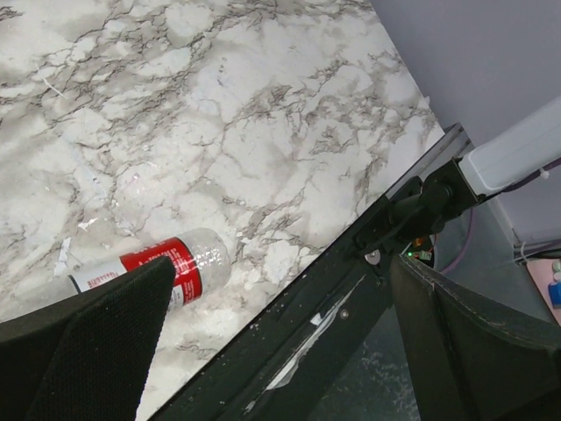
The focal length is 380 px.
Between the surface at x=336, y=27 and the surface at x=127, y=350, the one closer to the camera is the surface at x=127, y=350.
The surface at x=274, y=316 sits 43.5 centimeters from the camera.
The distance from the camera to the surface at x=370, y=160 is 58.7 centimeters.
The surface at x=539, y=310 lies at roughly 75.3 centimeters from the camera.
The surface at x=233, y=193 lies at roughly 44.6 centimeters from the camera.
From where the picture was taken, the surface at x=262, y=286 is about 43.5 centimeters away.
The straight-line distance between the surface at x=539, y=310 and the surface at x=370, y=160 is 51.7 centimeters.
